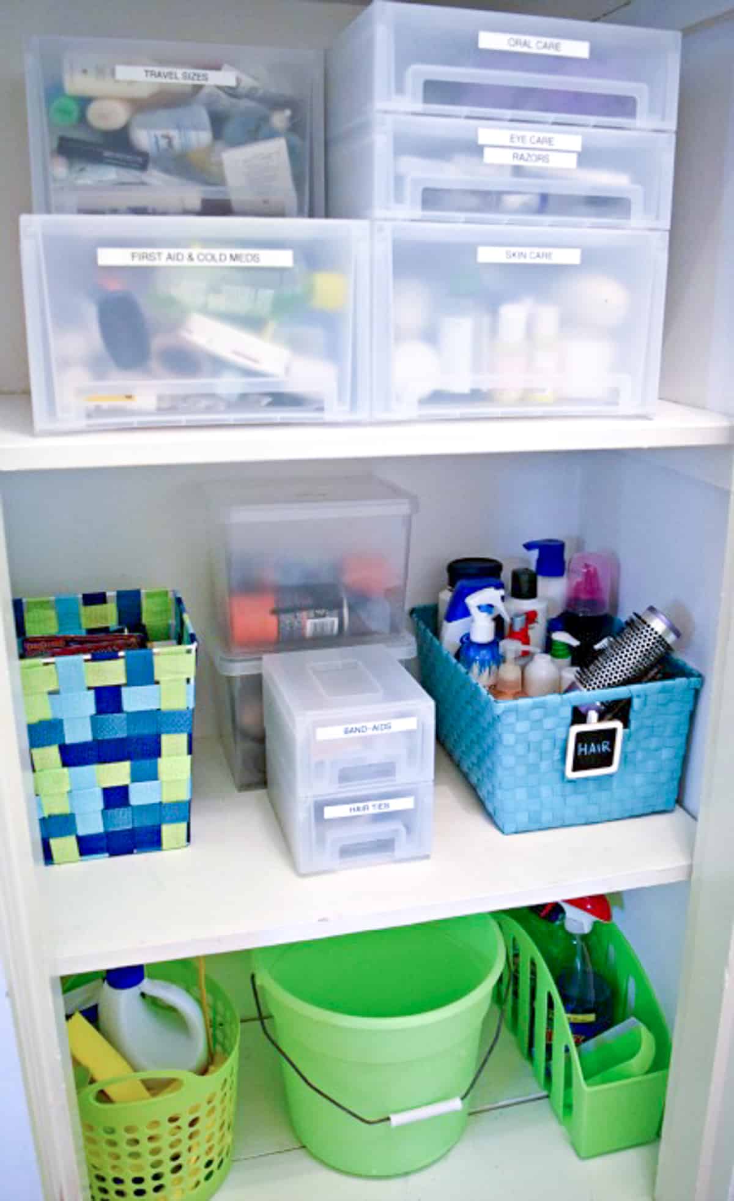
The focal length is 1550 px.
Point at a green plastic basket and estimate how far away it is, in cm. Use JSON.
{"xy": [555, 1037], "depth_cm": 162.6}
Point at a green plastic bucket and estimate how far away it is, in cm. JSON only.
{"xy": [382, 1037], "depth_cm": 149.9}
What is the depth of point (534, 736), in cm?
146.9
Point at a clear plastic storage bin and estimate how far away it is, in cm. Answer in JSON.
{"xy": [194, 320], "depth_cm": 129.4}
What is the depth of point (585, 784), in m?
1.505
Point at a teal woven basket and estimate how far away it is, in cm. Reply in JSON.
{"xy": [539, 740], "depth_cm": 147.2}
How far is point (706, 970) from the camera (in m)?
1.447
